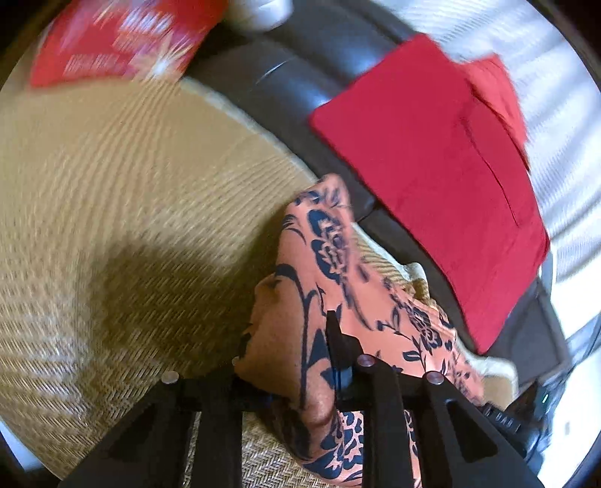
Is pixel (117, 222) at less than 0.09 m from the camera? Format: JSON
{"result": false}
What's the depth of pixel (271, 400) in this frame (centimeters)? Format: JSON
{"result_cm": 7.0}
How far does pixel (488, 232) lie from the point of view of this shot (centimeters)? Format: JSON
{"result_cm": 45.0}
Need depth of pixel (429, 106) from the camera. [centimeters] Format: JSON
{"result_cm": 37.5}
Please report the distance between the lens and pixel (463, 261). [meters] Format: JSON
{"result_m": 0.465}
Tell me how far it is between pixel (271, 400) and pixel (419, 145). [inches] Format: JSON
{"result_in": 19.6}
